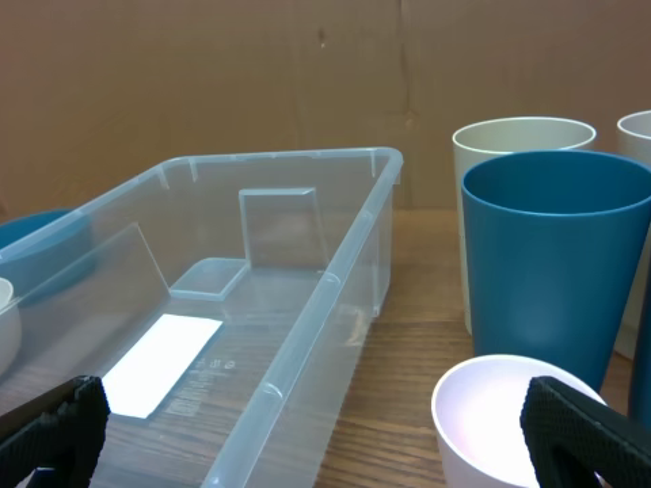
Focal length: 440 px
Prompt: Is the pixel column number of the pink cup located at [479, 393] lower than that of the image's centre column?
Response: no

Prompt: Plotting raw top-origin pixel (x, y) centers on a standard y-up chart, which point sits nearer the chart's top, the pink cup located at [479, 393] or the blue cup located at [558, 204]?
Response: the pink cup

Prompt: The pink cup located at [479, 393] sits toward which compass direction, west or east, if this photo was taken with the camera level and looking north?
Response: east

